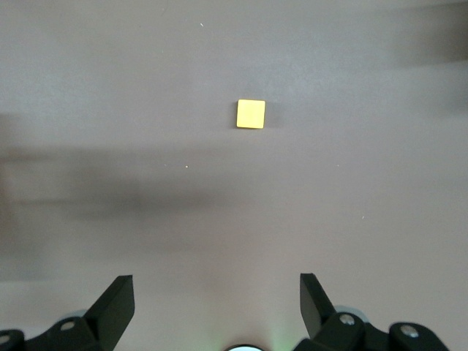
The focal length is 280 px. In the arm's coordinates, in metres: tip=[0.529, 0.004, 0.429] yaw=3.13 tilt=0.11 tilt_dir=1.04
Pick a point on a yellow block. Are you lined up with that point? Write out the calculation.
Yellow block: pixel (251, 110)
Going straight down, the gripper lands at: (240, 160)
Error right in the image ≈ 0.022 m
Error up in the image ≈ 0.101 m
Image right, in the arm's axes = (cos(yaw), sin(yaw)) = (cos(3.13), sin(3.13)) = (-1.000, 0.012)
Image up, in the arm's axes = (-sin(yaw), cos(yaw)) = (-0.012, -1.000)
Move = error right · image right + error up · image up = 0.022 · (-1.000, 0.012) + 0.101 · (-0.012, -1.000) = (-0.023, -0.101) m
Goal = tip + move = (0.529, 0.004) + (-0.023, -0.101) = (0.506, -0.097) m
Distance to move = √((-0.023)² + (-0.101)²) = 0.104 m
Lined up (within 0.02 m)? 0.104 ≥ 0.02, so no
